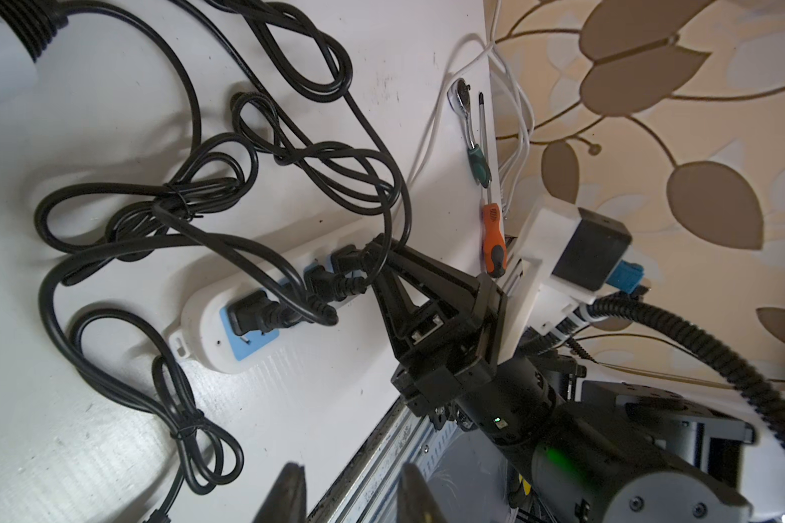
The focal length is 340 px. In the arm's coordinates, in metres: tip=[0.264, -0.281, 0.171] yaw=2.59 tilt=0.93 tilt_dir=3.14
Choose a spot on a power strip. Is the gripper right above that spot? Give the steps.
Power strip: pixel (204, 340)
Spot straight below the gripper: (157, 378)
Gap right in the picture ≈ 0.018 m
Gap up in the picture ≈ 0.020 m
Picture right, in the arm's axes = (cos(yaw), sin(yaw)) = (cos(2.59), sin(2.59)) = (-0.852, 0.524)
Picture up, in the arm's axes = (-sin(yaw), cos(yaw)) = (-0.524, -0.852)
Move = gap right × picture right + gap up × picture up = 0.018 × (-0.852, 0.524) + 0.020 × (-0.524, -0.852) = (-0.026, -0.008) m
Target = tip + move = (0.264, -0.281) + (-0.026, -0.008) = (0.238, -0.289) m
Distance to move = √((-0.026)² + (-0.008)²) = 0.027 m
Lined up (within 0.02 m)? 0.027 ≥ 0.02, so no
